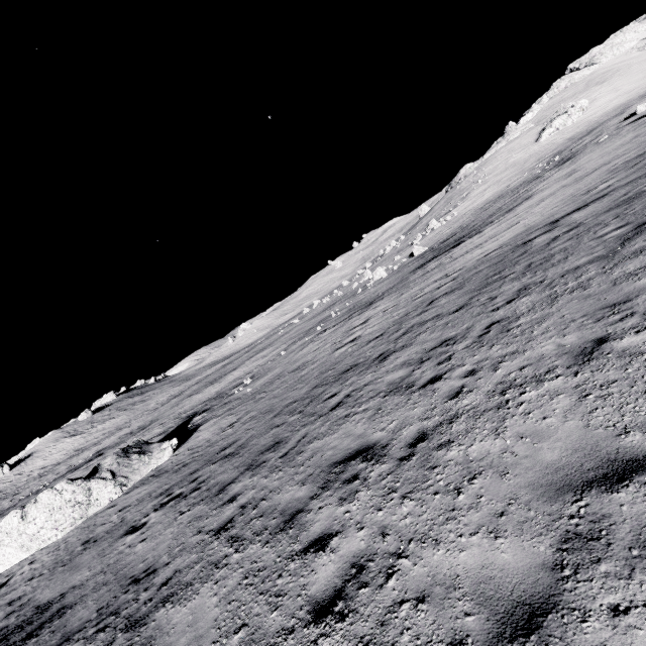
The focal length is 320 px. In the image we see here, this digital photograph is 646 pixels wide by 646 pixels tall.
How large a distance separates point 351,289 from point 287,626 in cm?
5021

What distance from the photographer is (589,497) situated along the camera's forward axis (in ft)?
10.7

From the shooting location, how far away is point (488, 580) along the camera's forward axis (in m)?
3.13

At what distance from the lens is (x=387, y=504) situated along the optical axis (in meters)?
4.83

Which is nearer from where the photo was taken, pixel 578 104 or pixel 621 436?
pixel 621 436

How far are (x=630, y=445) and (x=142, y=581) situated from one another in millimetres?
9264

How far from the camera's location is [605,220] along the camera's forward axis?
10.2 meters

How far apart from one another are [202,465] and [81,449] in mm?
59128

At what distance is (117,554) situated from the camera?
9461 mm

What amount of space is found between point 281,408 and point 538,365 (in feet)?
32.5

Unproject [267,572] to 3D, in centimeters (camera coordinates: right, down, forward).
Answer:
(-86, 389, 502)

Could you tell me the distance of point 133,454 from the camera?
18.5 meters

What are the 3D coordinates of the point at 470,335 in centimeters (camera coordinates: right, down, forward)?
(384, 33, 839)

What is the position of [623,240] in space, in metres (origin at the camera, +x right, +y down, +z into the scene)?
(7.49, -2.05, 8.05)

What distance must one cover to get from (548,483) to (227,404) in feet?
73.1

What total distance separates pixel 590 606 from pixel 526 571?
0.52 m

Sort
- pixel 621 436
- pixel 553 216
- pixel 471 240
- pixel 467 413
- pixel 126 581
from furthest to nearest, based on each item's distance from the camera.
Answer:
pixel 471 240, pixel 553 216, pixel 126 581, pixel 467 413, pixel 621 436

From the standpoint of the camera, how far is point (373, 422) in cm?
732

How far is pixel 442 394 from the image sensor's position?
21.8ft

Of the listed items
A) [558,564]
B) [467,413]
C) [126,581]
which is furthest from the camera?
[126,581]

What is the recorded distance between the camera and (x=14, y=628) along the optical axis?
28.6ft

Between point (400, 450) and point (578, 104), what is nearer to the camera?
point (400, 450)

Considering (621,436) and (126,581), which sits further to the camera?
(126,581)
